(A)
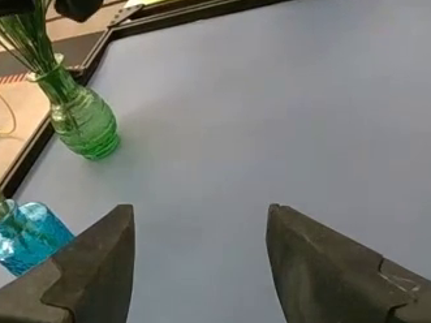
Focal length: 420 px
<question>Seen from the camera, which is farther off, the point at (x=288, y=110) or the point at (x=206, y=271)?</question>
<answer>Farther: the point at (x=288, y=110)</answer>
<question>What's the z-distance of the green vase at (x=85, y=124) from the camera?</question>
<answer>It's roughly 19.5 inches from the lens.</answer>
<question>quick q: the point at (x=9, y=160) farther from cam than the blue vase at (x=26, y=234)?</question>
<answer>yes</answer>
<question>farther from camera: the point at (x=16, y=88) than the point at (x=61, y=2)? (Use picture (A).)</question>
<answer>yes</answer>
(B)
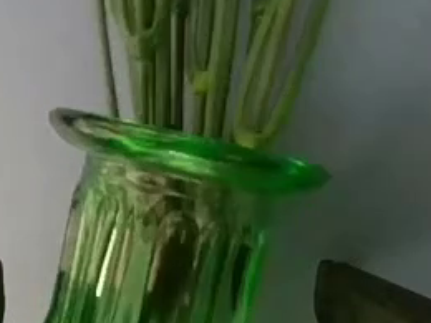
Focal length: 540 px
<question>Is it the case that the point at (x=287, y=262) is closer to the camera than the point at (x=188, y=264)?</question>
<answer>no</answer>
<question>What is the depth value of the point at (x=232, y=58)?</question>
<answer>Depth: 4.2 inches.</answer>
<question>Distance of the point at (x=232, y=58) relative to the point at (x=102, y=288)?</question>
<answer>Somewhere around 2.0 inches.</answer>
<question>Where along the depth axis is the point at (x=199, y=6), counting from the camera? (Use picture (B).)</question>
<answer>The point at (x=199, y=6) sits about 4.1 inches away.</answer>
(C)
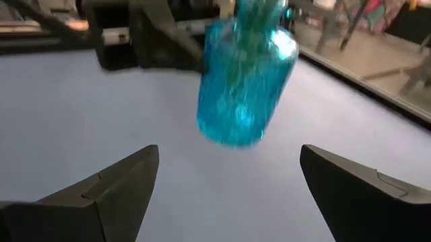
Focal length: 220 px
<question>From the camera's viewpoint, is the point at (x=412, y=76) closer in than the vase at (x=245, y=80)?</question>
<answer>no</answer>
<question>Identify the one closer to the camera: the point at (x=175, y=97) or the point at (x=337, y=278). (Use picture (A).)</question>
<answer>That would be the point at (x=337, y=278).</answer>
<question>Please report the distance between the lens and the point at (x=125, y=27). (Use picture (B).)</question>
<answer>Looks like 4.1 inches.</answer>
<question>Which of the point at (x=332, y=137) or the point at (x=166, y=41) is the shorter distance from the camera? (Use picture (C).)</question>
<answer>That's the point at (x=166, y=41).</answer>
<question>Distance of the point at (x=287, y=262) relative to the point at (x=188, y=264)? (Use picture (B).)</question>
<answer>They're about 1.3 inches apart.</answer>
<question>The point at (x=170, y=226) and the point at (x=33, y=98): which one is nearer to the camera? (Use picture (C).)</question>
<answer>Closer: the point at (x=170, y=226)</answer>
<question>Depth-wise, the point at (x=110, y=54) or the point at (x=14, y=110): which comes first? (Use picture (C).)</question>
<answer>The point at (x=110, y=54) is closer.</answer>
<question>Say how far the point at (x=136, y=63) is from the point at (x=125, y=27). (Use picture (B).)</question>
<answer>I get 0.3 inches.</answer>
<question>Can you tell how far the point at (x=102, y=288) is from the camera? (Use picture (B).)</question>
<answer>The camera is 3.4 inches from the point at (x=102, y=288).</answer>
